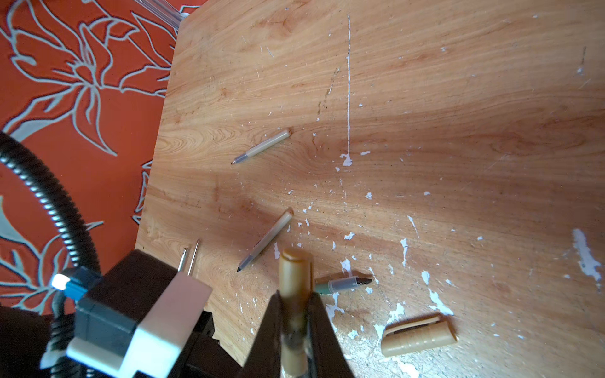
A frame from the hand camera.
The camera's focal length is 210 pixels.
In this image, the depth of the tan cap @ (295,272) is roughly 8.5 centimetres.
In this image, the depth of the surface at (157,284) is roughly 10.0 centimetres.
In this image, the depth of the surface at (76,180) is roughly 49.8 centimetres.
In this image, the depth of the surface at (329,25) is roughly 28.3 centimetres.
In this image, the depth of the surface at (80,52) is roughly 49.0 centimetres.
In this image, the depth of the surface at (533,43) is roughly 16.1 centimetres.
